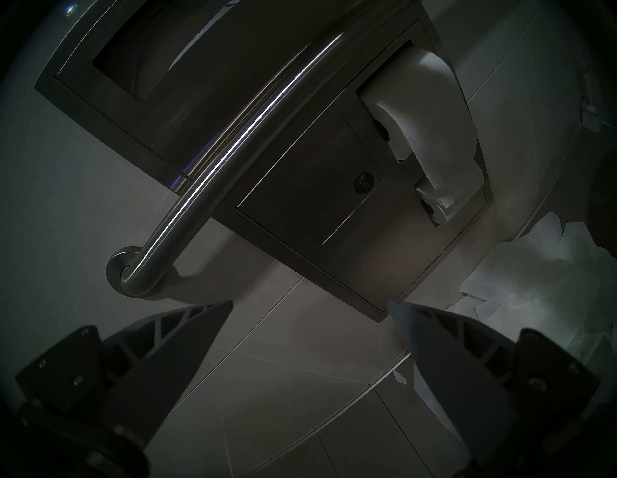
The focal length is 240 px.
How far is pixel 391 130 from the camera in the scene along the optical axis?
31.7cm

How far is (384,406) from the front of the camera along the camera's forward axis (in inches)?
28.57

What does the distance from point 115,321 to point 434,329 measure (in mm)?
438

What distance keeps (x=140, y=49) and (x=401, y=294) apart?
25.98 inches

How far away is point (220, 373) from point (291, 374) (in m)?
0.18

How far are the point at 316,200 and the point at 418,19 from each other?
0.31 metres

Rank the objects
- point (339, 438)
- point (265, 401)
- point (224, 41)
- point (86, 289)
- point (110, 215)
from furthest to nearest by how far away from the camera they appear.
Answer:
point (339, 438) → point (265, 401) → point (86, 289) → point (110, 215) → point (224, 41)

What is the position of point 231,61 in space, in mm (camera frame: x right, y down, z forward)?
(-86, -203, 237)

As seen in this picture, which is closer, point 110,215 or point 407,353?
point 110,215

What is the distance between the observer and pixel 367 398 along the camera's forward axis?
77.1cm

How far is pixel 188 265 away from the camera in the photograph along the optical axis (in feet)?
1.09

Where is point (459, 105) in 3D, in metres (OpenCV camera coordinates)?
(0.220, -0.195, 0.301)

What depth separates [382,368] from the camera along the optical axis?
0.76 meters

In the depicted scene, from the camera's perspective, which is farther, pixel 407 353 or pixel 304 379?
pixel 407 353

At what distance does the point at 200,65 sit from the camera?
8.88 inches

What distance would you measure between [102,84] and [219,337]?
0.42 metres

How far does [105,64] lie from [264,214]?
0.26m

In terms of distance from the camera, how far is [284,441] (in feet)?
2.56

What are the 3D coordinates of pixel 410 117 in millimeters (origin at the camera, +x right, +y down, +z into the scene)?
(135, -162, 290)

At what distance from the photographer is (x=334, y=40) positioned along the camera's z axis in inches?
8.29

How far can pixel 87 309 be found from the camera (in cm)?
29.8

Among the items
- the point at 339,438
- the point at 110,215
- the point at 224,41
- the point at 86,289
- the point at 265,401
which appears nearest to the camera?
the point at 224,41
